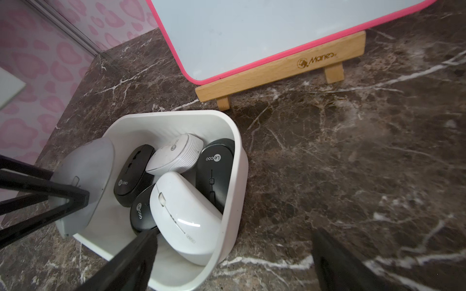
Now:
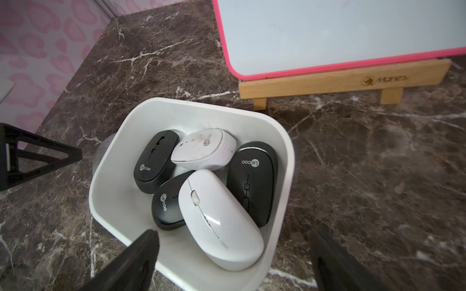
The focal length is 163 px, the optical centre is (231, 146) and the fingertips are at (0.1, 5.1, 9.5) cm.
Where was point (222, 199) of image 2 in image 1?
[185, 195]
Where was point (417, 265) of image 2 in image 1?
[375, 226]
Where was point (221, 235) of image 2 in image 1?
[187, 229]
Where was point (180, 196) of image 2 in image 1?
[151, 201]
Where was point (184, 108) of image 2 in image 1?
[152, 120]
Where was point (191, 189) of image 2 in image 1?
[159, 192]
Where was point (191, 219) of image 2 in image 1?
[161, 221]
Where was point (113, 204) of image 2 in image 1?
[97, 223]
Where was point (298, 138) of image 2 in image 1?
[260, 129]
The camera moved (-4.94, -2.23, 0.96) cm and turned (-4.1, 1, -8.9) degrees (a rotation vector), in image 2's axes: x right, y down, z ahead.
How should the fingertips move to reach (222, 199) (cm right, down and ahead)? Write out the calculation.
In image 1: (185, 195)
Lens distortion: small
With the camera's turn undone = (185, 195) rotated by (4.1, -1, 8.9) degrees = (177, 175)
Parallax in x = 177 - 222 = -45 px
Pixels from centre = 177 - 231 = -54 px
Depth = (focal length * move right - pixels from centre * move ahead) / parallax = (163 * (-4.94) - (-54) * 0.96) / (-45) = (-805.22 - (-51.84)) / (-45) = -753.38 / (-45) = 16.7 cm
Right of the camera ~ -0.9 cm
Down from the camera ~ 5.1 cm
From the fingertips = (right, down, depth) - fingertips = (-0.9, 5.1, 16.7) - (0.1, 5.1, 9.5) = (-1.0, 0.0, 7.2) cm
Is that point where the fingertips would close? no
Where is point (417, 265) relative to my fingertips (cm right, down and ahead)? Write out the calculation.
In image 1: (375, 226)
Lens distortion: small
With the camera's turn undone = (375, 226) rotated by (4.1, -1, 8.9) degrees = (353, 231)
Parallax in x = 353 - 417 = -64 px
Pixels from centre = 353 - 231 = 122 px
Depth = (focal length * move right - pixels from centre * move ahead) / parallax = (163 * (-4.94) - 122 * 0.96) / (-64) = (-805.22 - 117.12) / (-64) = -922.34 / (-64) = 14.4 cm
Right of the camera ~ 16.6 cm
Down from the camera ~ 9.9 cm
From the fingertips = (right, down, depth) - fingertips = (16.6, 9.9, 14.4) - (0.1, 5.1, 9.5) = (16.5, 4.8, 4.9) cm
Is that point where the fingertips would close? no
